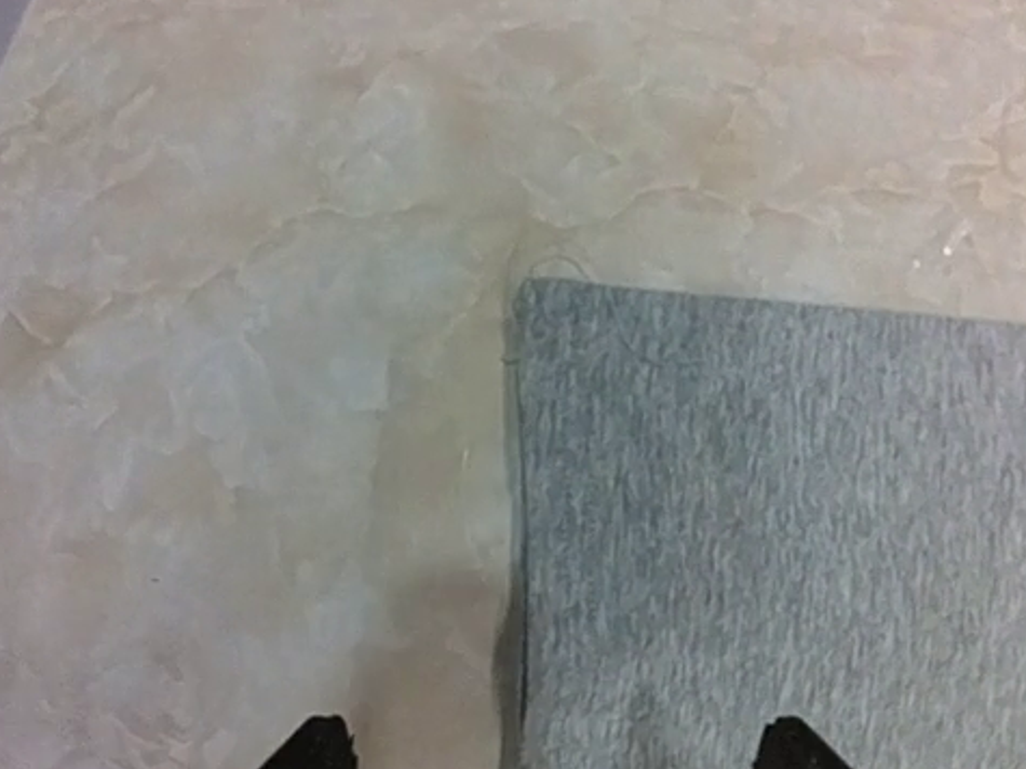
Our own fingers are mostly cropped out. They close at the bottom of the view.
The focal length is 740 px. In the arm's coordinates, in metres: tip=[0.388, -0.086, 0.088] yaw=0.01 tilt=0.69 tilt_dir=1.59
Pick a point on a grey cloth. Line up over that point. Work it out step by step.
Grey cloth: at (942, 541)
Where the gripper would land: (556, 674)
Error right in the image ≈ 0.107 m
Error up in the image ≈ 0.031 m
Image right, in the arm's axes = (cos(yaw), sin(yaw)) = (cos(0.01), sin(0.01)) = (1.000, 0.010)
Image up, in the arm's axes = (-sin(yaw), cos(yaw)) = (-0.010, 1.000)
Move = error right · image right + error up · image up = 0.107 · (1.000, 0.010) + 0.031 · (-0.010, 1.000) = (0.107, 0.032) m
Target = tip + move = (0.388, -0.086) + (0.107, 0.032) = (0.495, -0.054) m
Distance to move = √(0.107² + 0.032²) = 0.112 m
Lined up to begin with (within 0.02 m)? 0.112 ≥ 0.02, so no
